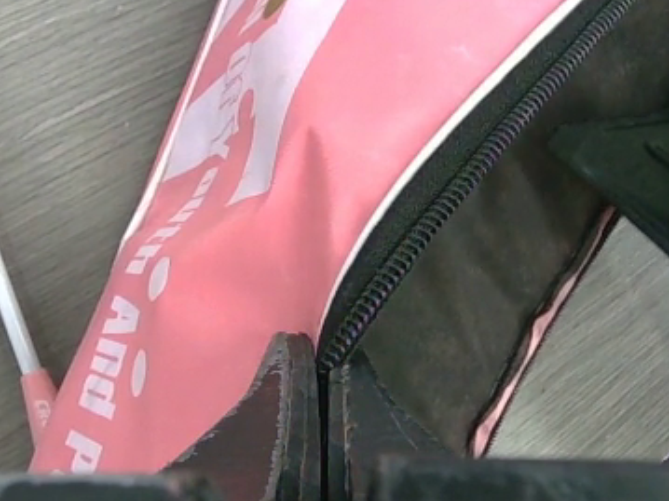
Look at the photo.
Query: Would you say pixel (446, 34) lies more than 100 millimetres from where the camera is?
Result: Yes
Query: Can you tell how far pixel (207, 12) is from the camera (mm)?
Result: Around 317 millimetres
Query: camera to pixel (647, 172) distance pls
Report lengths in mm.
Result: Around 258 millimetres
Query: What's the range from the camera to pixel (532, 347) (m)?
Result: Around 0.339 metres
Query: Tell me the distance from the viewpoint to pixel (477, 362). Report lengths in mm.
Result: Around 325 millimetres
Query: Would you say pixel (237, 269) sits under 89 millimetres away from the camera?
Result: No
